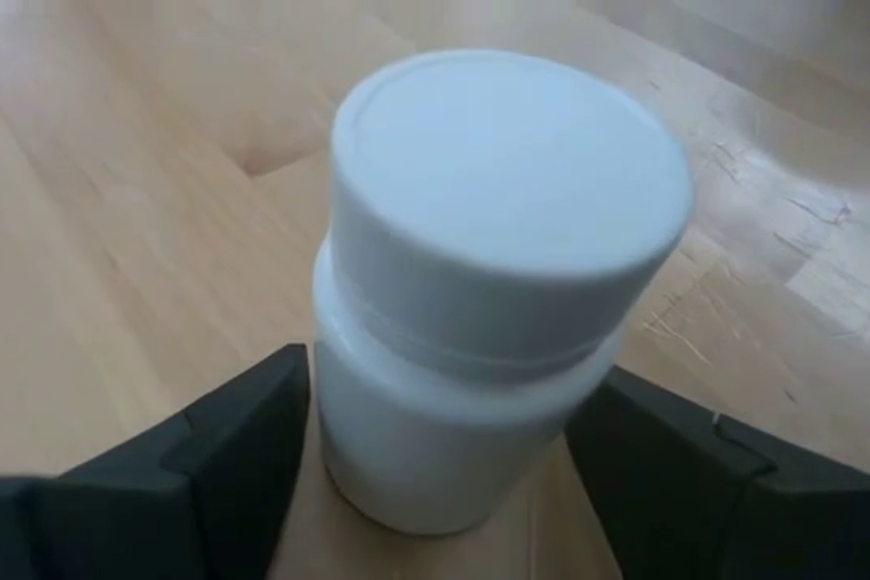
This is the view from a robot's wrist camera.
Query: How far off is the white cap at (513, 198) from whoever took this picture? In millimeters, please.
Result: roughly 52 millimeters
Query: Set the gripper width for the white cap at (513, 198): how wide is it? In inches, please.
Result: roughly 1.4 inches
